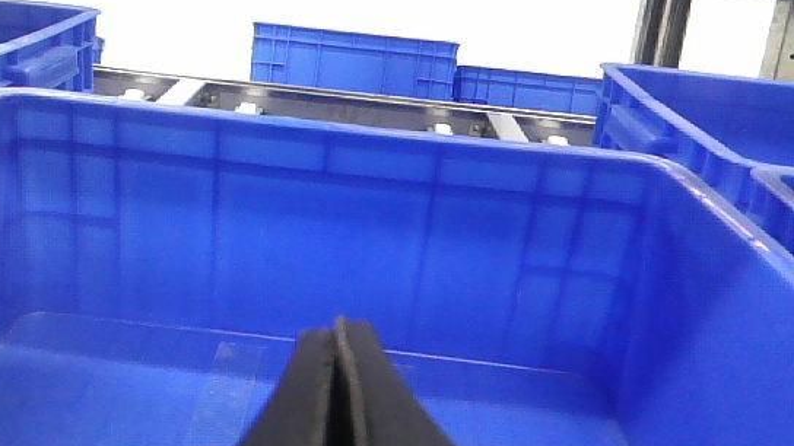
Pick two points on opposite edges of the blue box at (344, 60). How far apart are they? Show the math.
Actual size ≈ 42.4 cm
Edge pixels: (253, 51), (455, 72)
Apparent size = √((455 - 253)² + (72 - 51)²) = 203 px
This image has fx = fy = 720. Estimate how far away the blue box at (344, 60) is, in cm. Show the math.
Distance from the camera = focal length · actual size / apparent size = 720 · 42.4 / 203 = 150.4 cm
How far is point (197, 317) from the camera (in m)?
0.500
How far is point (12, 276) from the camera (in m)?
0.476
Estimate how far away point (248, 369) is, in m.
0.472
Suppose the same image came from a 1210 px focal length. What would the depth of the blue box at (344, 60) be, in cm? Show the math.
Distance from the camera = focal length · actual size / apparent size = 1210 · 42.4 / 203 = 252.7 cm
